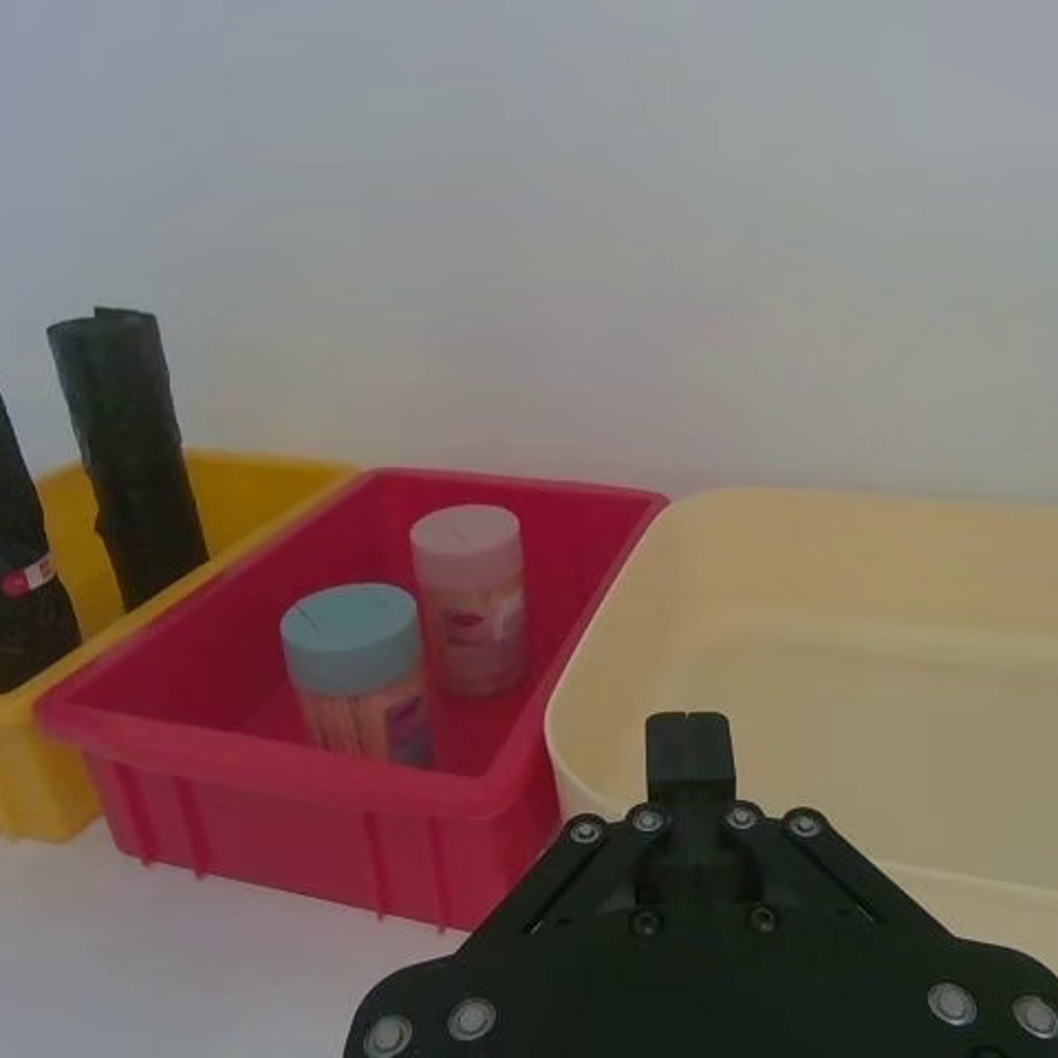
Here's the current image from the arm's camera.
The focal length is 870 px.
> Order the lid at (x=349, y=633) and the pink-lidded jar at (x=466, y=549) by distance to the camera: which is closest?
Pretty sure it's the lid.
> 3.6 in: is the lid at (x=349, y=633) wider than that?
No
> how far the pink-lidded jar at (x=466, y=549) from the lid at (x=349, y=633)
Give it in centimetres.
Estimated: 7.6 cm.
